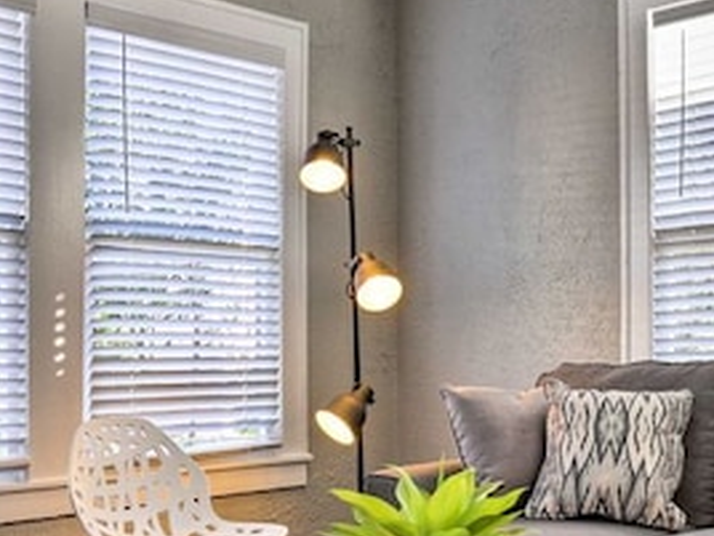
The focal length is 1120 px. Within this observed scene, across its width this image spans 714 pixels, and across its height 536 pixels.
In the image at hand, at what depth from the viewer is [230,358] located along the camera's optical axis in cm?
437

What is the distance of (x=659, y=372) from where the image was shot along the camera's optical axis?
3504mm

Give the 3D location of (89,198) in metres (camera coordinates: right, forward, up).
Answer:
(-0.90, 4.04, 0.22)

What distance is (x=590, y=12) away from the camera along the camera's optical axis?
4.33 m

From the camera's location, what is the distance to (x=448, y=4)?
4.88 metres

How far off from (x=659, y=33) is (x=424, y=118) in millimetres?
1193

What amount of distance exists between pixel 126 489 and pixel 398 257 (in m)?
1.79

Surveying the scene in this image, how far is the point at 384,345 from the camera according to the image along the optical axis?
4.93 metres

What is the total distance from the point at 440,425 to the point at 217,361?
3.40 feet

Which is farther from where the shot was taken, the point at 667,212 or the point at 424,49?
the point at 424,49

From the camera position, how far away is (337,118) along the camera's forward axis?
4841 millimetres

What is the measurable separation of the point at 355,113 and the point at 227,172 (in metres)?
0.75

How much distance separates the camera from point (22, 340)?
383 centimetres

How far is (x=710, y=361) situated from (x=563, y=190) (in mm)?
1050

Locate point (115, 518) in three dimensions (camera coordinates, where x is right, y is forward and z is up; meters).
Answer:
(-0.75, 3.56, -0.79)

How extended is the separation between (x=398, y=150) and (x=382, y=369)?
0.97 metres

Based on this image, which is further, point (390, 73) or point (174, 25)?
point (390, 73)

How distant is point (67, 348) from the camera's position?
392cm

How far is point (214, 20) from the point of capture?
14.5 ft

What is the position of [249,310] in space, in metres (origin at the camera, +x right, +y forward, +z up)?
(-0.41, 4.44, -0.17)

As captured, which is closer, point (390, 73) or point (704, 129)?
point (704, 129)
